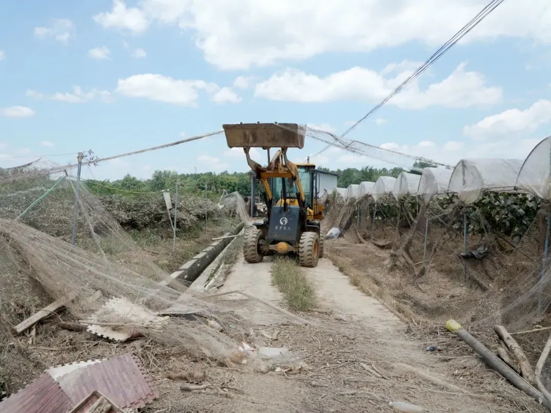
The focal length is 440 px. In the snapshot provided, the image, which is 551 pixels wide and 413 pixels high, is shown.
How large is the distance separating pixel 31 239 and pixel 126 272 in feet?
4.12

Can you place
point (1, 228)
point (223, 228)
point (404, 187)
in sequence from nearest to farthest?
point (1, 228), point (404, 187), point (223, 228)

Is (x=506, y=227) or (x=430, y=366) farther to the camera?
(x=506, y=227)

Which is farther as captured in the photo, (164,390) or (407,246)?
(407,246)

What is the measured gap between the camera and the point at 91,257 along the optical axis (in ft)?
18.1

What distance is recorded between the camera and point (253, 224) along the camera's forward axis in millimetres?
12859

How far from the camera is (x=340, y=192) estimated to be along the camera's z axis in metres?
24.9

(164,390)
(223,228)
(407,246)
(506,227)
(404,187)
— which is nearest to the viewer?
(164,390)

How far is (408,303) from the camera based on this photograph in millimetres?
8125

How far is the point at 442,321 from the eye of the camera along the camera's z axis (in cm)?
649

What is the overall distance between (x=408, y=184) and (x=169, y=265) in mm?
7288

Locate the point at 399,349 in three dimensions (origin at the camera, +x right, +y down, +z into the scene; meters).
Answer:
(1.43, 1.65, 5.10)

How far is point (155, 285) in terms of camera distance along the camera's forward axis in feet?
18.8

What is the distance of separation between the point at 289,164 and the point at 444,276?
4.27m

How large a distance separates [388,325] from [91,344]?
3.92 meters

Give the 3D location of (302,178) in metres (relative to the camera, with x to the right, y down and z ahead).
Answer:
(0.84, -0.86, 13.65)

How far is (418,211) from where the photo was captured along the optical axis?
12.9 metres

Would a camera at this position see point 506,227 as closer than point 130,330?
No

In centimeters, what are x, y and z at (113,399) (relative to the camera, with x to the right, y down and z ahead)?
(-130, 155, 354)

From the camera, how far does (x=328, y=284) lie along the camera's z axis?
9.40 metres

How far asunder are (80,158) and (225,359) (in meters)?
4.32

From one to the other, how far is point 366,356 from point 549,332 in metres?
1.93

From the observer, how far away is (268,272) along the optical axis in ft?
35.3
